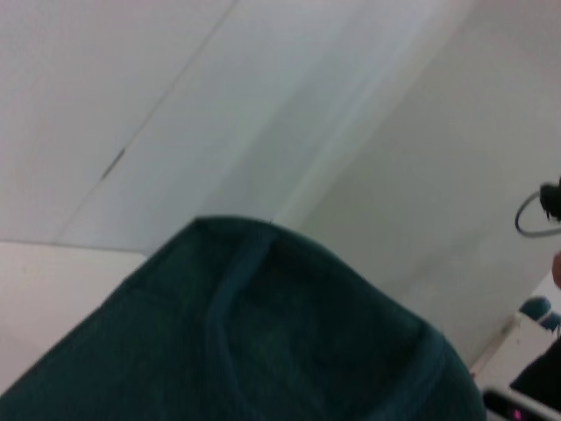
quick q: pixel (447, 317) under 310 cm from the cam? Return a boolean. True
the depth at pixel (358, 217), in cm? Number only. 151.1
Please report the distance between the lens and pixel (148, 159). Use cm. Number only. 66.7
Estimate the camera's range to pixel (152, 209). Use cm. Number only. 76.6
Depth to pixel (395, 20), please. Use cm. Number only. 101.8
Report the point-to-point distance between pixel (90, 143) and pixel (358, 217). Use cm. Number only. 104.7
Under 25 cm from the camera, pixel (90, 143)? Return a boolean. False
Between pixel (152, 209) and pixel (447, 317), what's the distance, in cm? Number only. 101.6
